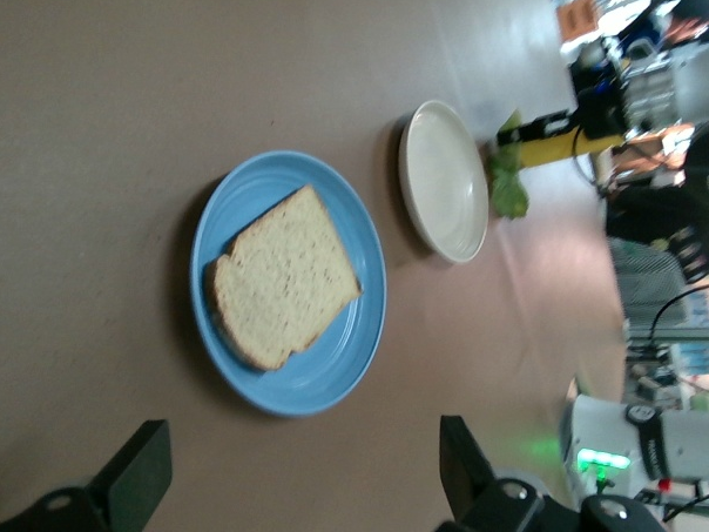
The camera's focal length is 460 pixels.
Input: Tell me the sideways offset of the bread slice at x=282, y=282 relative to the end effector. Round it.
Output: Left by 3 centimetres
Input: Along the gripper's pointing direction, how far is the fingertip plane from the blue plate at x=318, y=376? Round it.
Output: 19 centimetres
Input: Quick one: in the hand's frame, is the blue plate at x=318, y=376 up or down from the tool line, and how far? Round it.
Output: Down by 5 centimetres
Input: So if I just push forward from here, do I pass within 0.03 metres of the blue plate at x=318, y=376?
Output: No
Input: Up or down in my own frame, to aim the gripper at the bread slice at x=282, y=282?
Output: Up
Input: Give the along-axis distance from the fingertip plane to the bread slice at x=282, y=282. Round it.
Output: 17 centimetres
